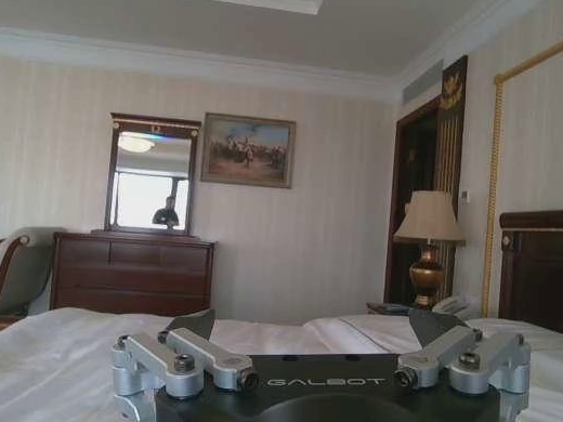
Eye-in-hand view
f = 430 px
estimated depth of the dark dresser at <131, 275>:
3.16 m.
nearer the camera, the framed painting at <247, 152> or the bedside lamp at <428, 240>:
The bedside lamp.
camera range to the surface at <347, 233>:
3.86 m.
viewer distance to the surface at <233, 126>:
3.75 m.
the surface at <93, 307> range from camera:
3.11 m.
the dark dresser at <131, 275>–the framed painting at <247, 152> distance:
1.42 m.
